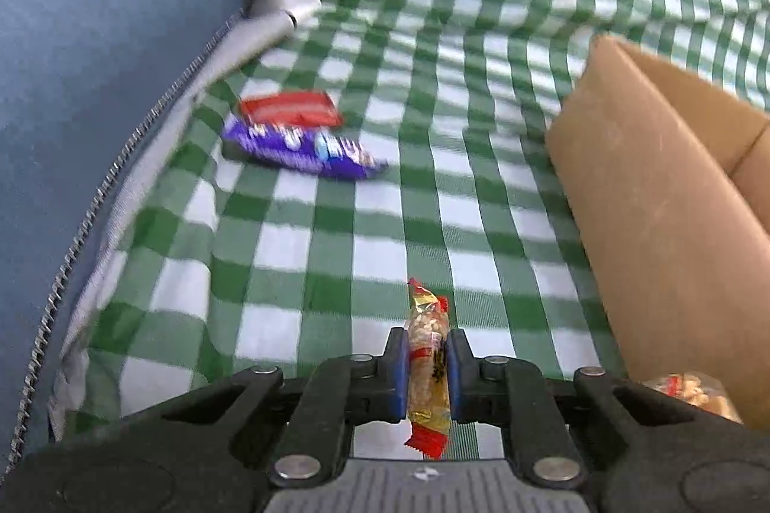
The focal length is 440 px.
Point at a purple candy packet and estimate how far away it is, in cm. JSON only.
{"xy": [311, 151], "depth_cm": 29.1}
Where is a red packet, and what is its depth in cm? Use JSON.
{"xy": [287, 108], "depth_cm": 33.0}
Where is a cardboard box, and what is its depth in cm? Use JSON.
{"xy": [705, 220], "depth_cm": 21.1}
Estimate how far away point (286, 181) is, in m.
0.29
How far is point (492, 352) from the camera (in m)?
0.24
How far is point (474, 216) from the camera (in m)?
0.33
